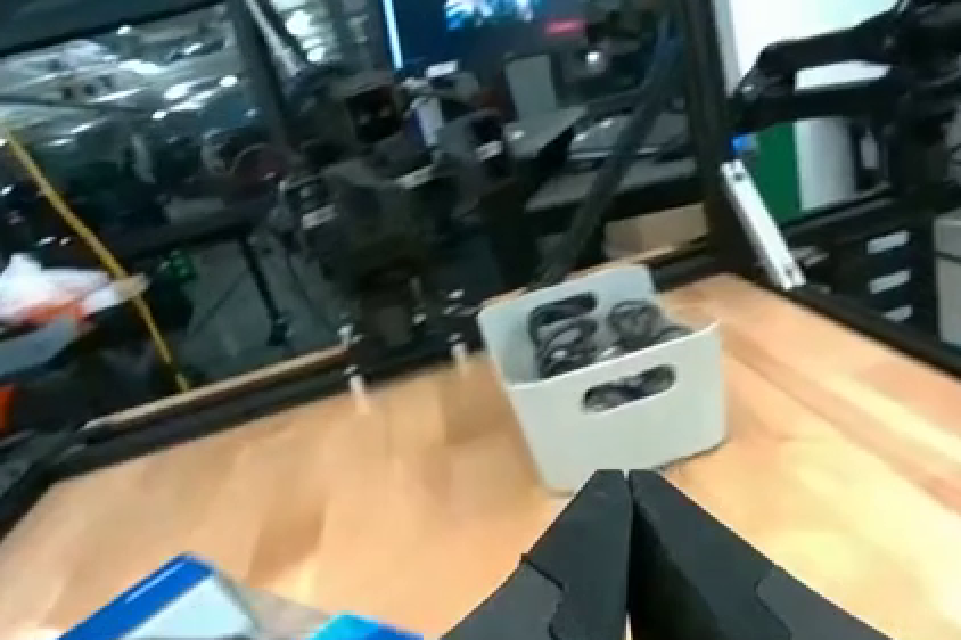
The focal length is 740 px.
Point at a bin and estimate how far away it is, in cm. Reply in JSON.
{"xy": [609, 415], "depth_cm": 43.4}
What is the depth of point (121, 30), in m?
3.063
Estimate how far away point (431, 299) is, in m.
0.775
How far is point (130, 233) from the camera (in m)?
3.223
